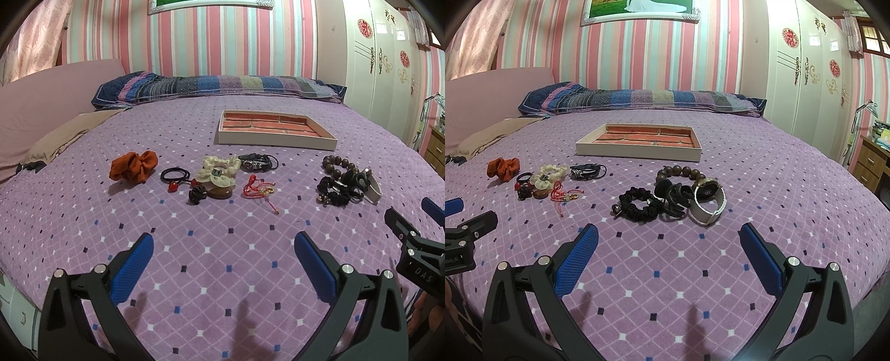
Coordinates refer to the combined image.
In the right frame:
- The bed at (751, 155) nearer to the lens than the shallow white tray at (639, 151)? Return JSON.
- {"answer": false}
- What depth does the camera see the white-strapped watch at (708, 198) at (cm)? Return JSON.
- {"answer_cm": 29}
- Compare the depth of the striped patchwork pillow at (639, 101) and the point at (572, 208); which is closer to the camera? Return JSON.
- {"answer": "point at (572, 208)"}
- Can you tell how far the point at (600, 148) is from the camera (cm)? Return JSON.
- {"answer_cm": 41}
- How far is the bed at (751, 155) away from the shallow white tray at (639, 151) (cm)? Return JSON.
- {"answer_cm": 34}
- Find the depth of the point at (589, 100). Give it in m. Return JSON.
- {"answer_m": 1.18}
